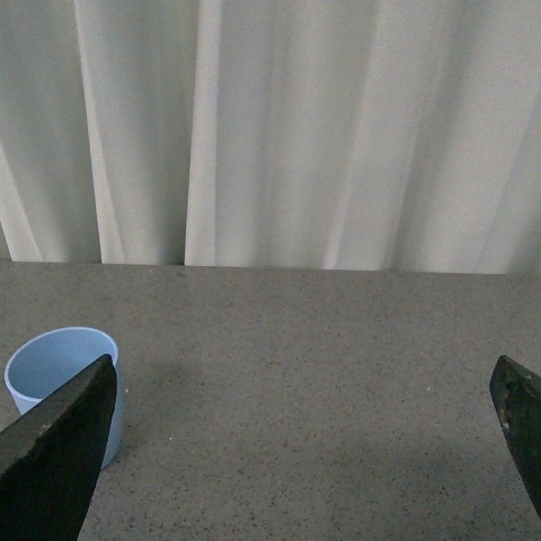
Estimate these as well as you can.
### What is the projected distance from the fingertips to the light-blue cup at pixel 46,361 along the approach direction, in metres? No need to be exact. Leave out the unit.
0.20

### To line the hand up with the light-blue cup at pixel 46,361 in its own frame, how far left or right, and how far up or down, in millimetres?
left 179; down 170

